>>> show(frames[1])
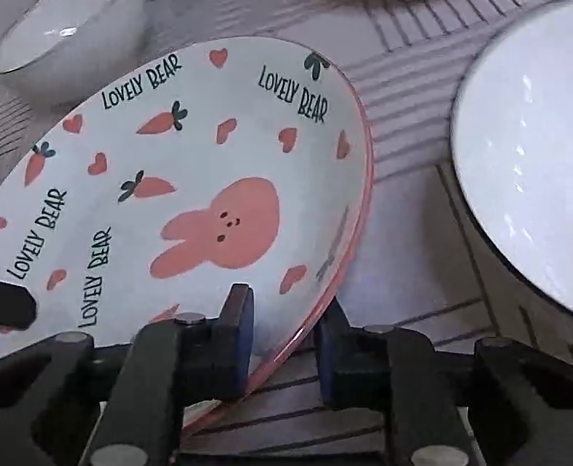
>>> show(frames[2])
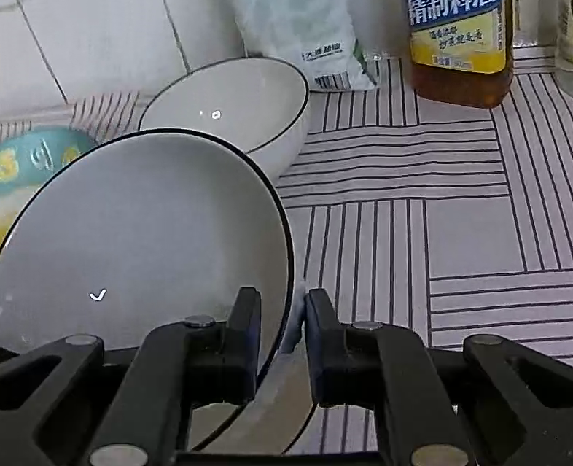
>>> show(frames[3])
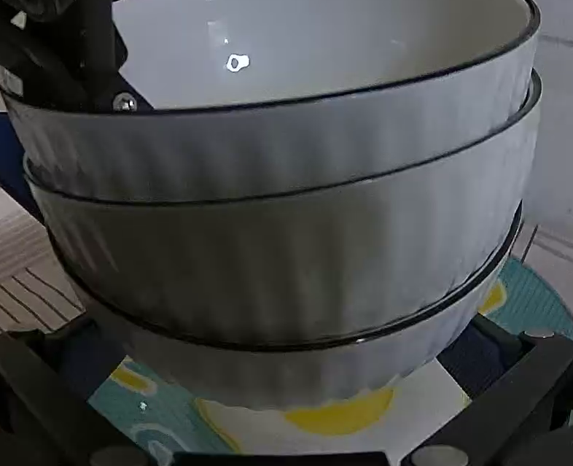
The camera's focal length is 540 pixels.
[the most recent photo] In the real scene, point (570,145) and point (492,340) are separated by 254 mm, point to point.
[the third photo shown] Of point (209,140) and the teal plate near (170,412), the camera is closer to point (209,140).
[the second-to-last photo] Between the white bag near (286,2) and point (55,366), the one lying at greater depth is the white bag near (286,2).
